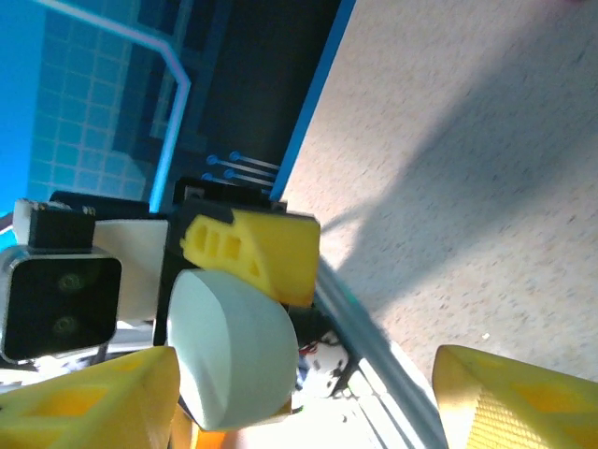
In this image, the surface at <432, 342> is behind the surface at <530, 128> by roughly 4.5cm.
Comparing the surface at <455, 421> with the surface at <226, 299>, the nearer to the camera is the surface at <455, 421>.
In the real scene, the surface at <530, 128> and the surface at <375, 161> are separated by 19.1cm, point to point.
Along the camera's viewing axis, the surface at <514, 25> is 32.6cm out.
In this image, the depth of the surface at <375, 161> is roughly 46.4cm.
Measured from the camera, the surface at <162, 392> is 8.3cm away.
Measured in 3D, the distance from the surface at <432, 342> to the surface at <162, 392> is 31.1cm.
